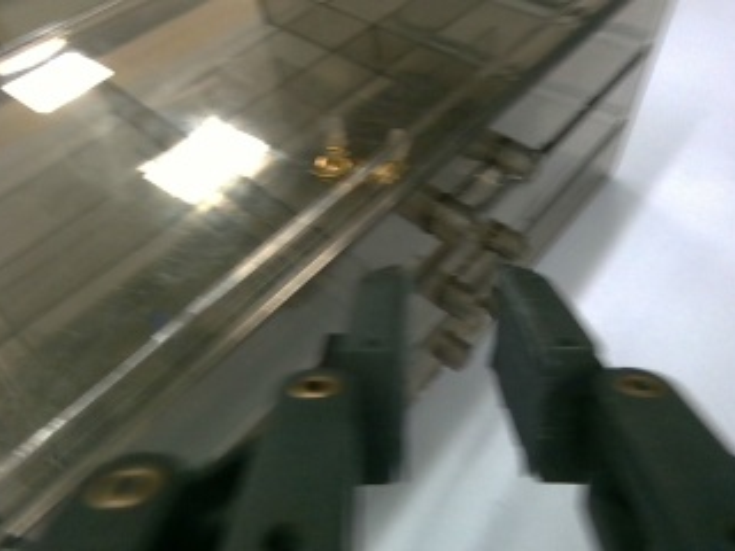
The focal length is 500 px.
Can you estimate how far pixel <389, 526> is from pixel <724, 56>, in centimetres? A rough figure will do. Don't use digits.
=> thirty-one centimetres
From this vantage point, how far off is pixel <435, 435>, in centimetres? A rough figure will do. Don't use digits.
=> seventeen centimetres
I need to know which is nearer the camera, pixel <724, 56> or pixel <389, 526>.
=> pixel <389, 526>
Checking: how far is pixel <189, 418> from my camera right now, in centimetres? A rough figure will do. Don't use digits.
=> eight centimetres
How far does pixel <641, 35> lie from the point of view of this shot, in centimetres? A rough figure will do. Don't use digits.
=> seventeen centimetres
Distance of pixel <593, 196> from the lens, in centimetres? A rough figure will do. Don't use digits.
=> twenty-two centimetres
